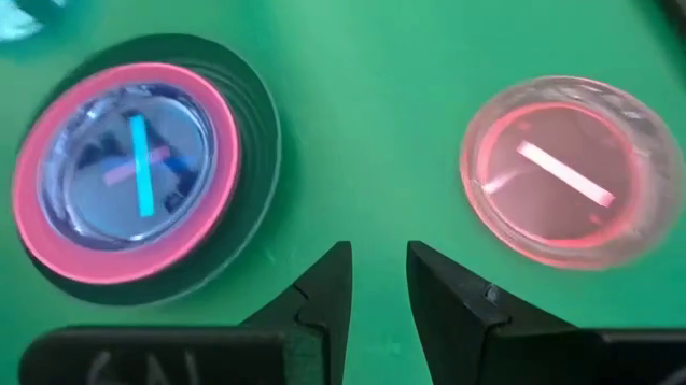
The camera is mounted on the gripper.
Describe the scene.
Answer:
A black two-fingered gripper is over a green surface. On the left, a dark green round dish holds a pink-rimmed one with a bluish clear dish inside, and on the right is a clear and pink round dish. Part of a shiny cyan object shows at the top left corner.
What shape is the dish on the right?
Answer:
The dish on the right is round.
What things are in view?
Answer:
There are round dishes in dark green, pink, clear and blue tones, a partly visible cyan object, and black gripper fingers on a green surface.
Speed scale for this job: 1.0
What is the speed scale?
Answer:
It is 1.0.
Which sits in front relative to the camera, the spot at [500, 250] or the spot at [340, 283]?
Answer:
the spot at [340, 283]
